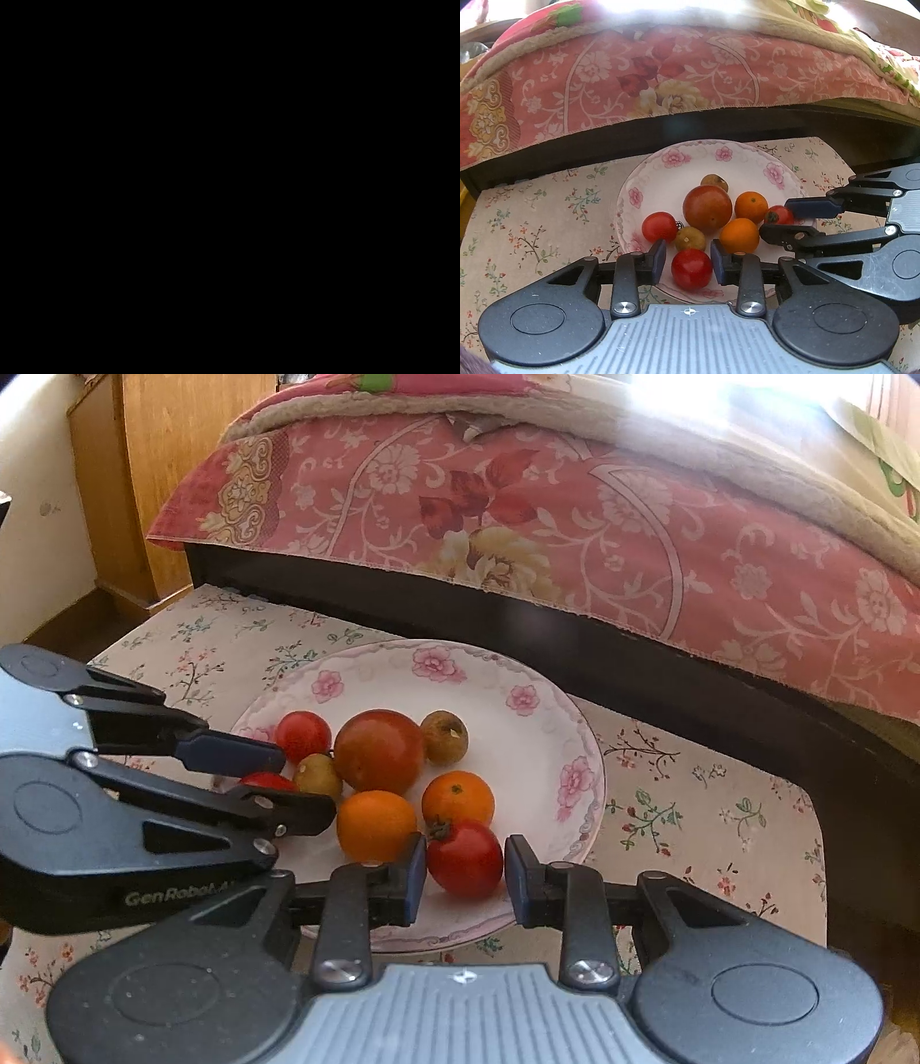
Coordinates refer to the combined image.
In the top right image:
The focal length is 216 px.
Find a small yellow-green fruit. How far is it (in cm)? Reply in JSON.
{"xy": [690, 239], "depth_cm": 16.5}
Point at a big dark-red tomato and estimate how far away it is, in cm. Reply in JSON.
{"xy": [707, 207], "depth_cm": 17.0}
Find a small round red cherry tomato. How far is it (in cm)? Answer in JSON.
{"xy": [691, 269], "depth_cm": 13.8}
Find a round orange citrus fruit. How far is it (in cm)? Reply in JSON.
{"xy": [739, 236], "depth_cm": 16.2}
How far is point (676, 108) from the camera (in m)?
0.244
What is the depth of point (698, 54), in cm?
21.7
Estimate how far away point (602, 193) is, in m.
0.232
